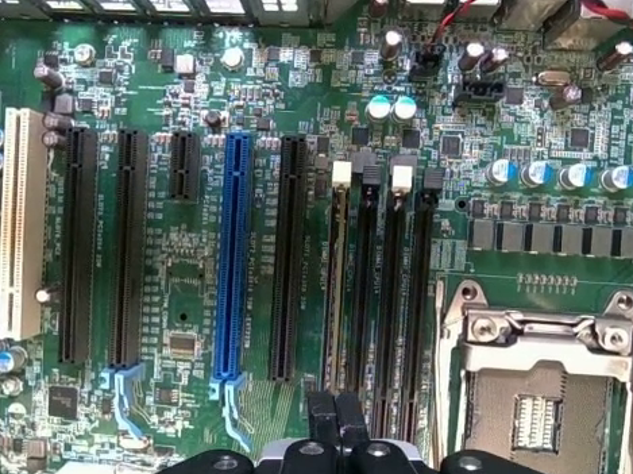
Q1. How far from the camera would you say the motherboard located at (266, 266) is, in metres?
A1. The motherboard located at (266, 266) sits about 0.201 m away.

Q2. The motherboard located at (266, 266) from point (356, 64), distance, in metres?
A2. Straight line: 0.083 m.

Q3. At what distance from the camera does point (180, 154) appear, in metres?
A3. 0.193 m from the camera.

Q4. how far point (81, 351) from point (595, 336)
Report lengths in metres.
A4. Close to 0.190 m.

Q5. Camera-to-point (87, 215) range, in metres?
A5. 0.198 m.

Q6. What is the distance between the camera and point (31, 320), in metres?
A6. Estimated at 0.195 m.

